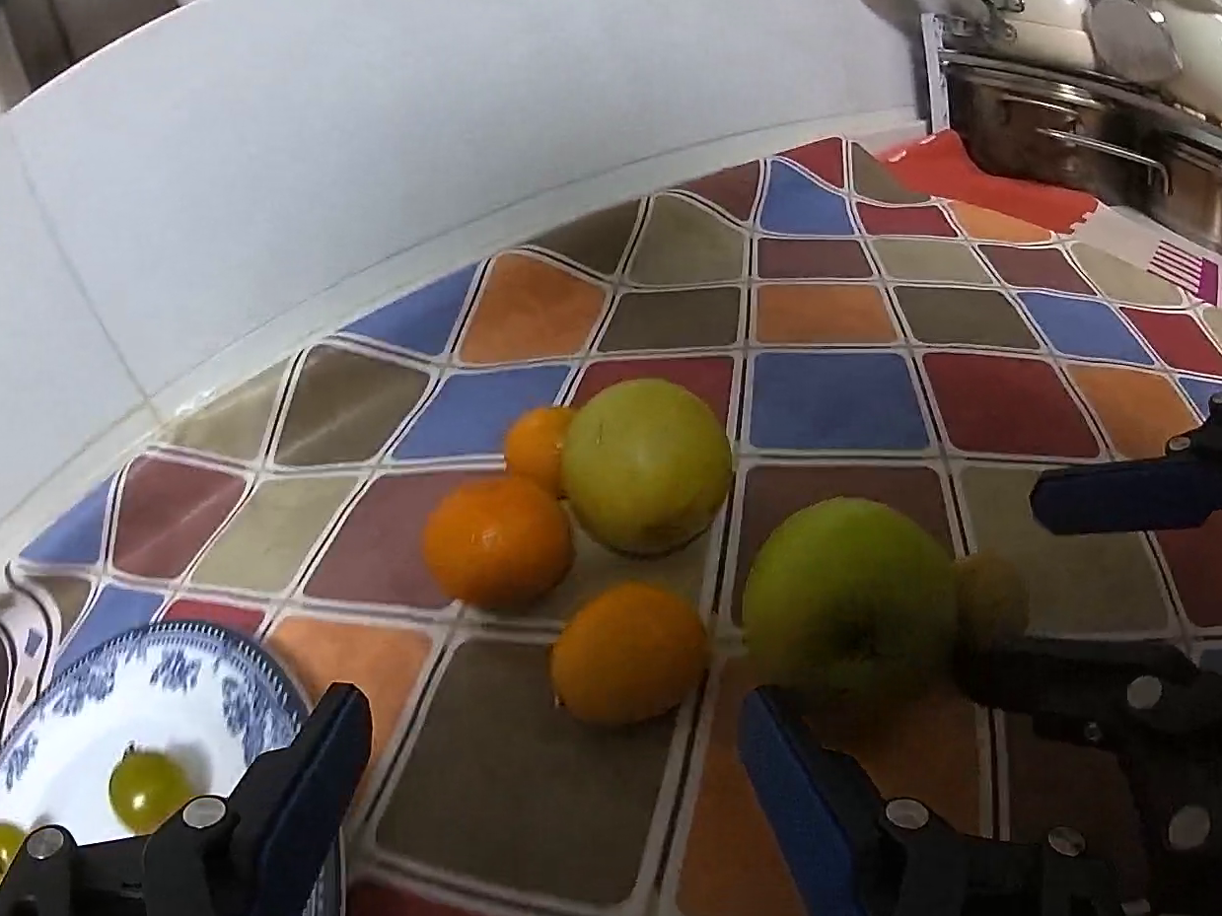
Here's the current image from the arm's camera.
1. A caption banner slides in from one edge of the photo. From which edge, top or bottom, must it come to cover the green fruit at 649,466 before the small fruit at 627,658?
top
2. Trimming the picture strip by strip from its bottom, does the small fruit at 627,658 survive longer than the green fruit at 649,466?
no
